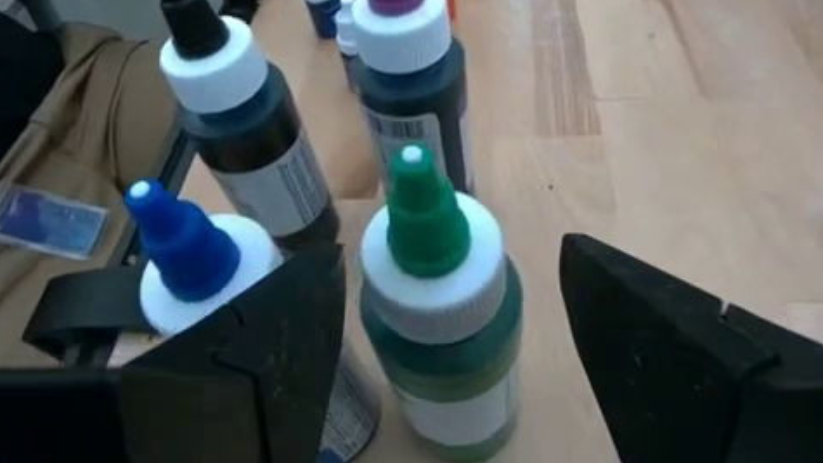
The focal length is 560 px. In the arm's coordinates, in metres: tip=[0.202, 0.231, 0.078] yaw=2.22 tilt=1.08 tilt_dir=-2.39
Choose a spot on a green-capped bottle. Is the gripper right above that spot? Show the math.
Green-capped bottle: pixel (439, 304)
Going straight down, the gripper lands at: (455, 255)
Gap right in the image ≈ -0.004 m
Gap up in the image ≈ -0.010 m
Image right, in the arm's axes = (cos(yaw), sin(yaw)) = (cos(2.22), sin(2.22)) = (-0.605, 0.797)
Image up, in the arm's axes = (-sin(yaw), cos(yaw)) = (-0.797, -0.605)
Move = gap right · image right + gap up · image up = -0.004 · (-0.605, 0.797) + (-0.010) · (-0.797, -0.605) = (0.010, 0.003) m
New position = tip + move = (0.202, 0.231) + (0.010, 0.003) = (0.212, 0.234) m
Length of the move = √(0.010² + 0.003²) = 0.010 m
Lined up (within 0.02 m)? 0.010 < 0.02, so yes
